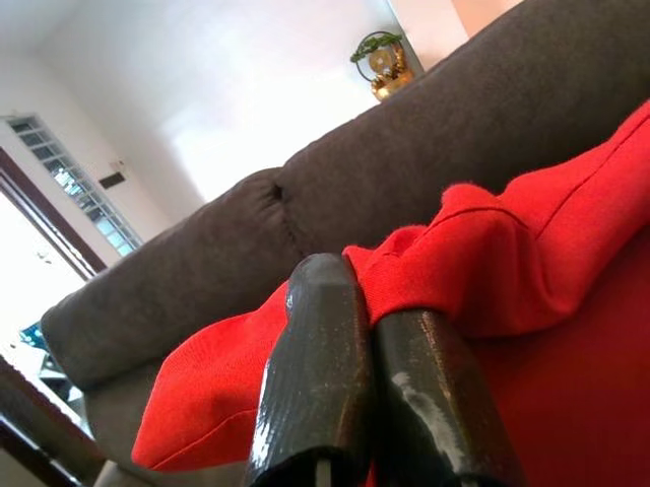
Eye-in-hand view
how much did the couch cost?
i can't tell the couch's price from a photo.
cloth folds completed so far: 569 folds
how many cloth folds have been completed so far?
569 folds have been completed so far.
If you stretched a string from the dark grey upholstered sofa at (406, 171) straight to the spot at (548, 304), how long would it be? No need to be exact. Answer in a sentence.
The distance separating the dark grey upholstered sofa at (406, 171) and the spot at (548, 304) is roughly 497 mm.
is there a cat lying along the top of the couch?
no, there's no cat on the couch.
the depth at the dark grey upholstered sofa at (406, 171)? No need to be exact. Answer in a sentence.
From the viewpoint of this photo, the dark grey upholstered sofa at (406, 171) is 564 mm away.
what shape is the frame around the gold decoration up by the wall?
round, like a ring
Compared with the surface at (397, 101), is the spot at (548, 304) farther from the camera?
No
